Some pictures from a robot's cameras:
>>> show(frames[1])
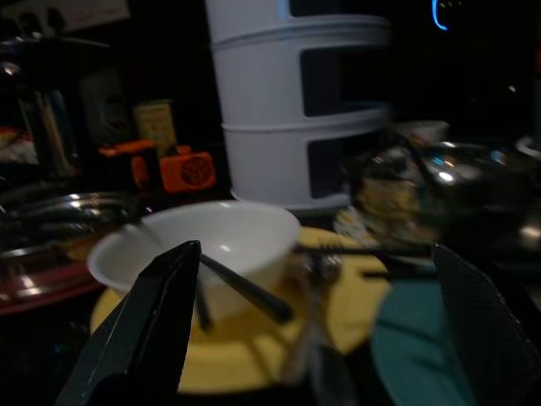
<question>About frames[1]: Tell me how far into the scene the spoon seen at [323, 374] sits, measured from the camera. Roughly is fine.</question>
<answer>Estimated at 20 cm.</answer>
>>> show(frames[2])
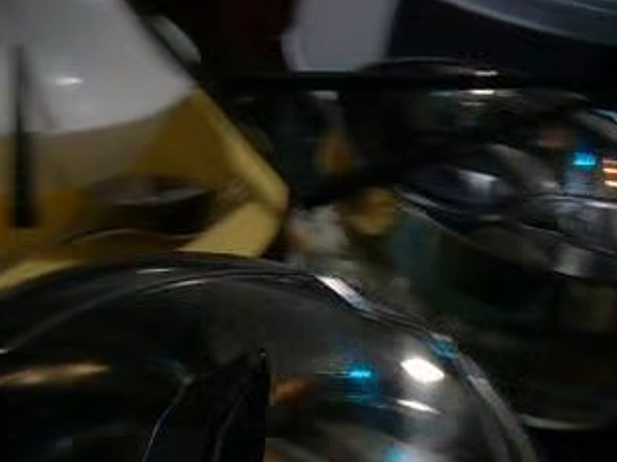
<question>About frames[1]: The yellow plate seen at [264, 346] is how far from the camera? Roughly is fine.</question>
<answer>About 24 cm.</answer>
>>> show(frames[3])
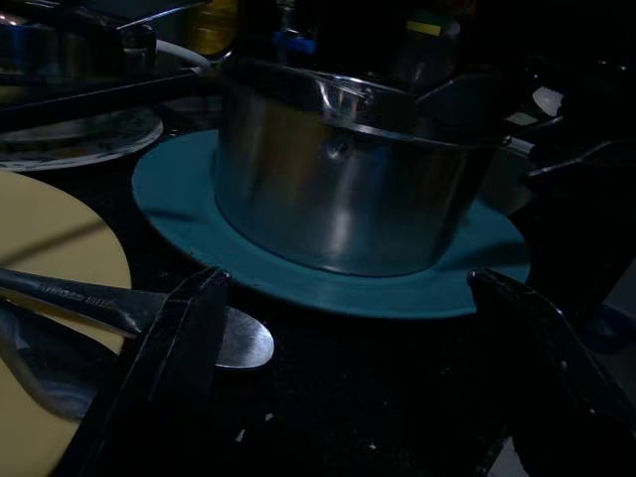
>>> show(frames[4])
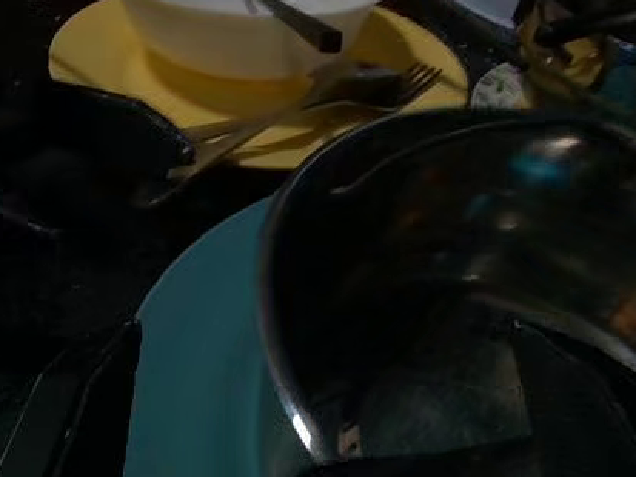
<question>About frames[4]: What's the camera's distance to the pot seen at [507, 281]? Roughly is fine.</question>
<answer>Close to 19 cm.</answer>
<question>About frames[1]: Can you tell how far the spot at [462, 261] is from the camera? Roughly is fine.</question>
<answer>About 9 cm.</answer>
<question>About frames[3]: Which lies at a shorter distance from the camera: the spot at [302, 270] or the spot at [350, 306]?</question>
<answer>The spot at [350, 306], I think.</answer>
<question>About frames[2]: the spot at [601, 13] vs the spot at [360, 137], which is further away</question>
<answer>The spot at [601, 13] sits farther back.</answer>
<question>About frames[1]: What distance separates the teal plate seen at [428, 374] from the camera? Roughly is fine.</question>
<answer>Depth: 19 cm.</answer>
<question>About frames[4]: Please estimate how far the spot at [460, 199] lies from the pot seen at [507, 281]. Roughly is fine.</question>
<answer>The distance is about 3 cm.</answer>
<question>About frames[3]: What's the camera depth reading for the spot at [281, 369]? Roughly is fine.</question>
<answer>I'd say 14 cm.</answer>
